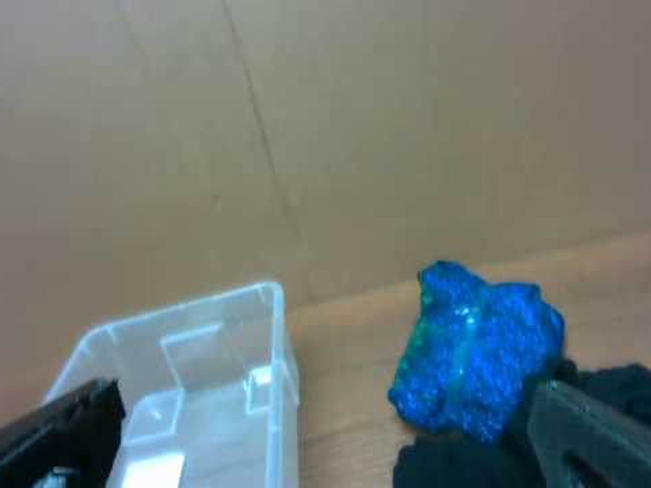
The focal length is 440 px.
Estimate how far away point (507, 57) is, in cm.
58.2
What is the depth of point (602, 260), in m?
0.638
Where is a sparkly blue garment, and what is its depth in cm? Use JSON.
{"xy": [487, 336], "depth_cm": 50.6}
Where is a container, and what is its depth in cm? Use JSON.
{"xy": [198, 354], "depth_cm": 60.4}
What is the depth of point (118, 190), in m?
0.666
